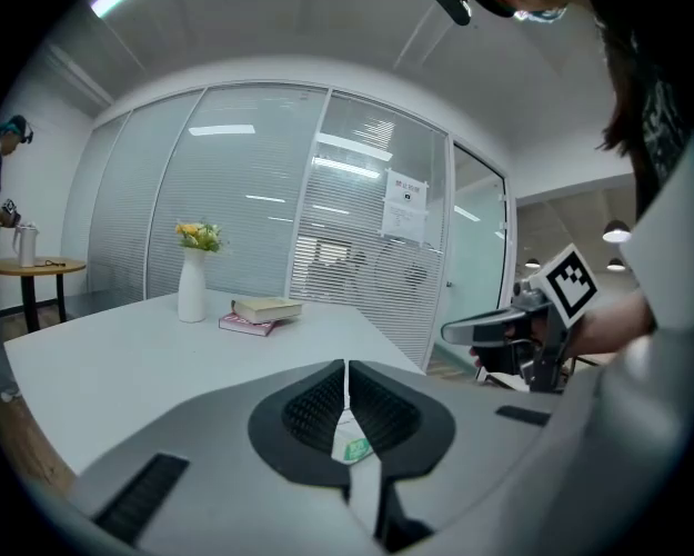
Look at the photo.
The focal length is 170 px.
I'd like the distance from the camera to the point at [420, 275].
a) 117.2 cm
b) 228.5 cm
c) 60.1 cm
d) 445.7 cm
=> a
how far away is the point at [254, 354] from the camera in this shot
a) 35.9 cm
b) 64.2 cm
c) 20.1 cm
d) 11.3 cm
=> a
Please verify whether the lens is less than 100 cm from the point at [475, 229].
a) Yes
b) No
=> b
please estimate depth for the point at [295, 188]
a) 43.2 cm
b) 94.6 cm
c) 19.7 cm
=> b
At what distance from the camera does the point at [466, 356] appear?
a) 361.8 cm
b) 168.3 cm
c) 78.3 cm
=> b
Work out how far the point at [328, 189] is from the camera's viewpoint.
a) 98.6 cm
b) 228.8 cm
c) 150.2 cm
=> a
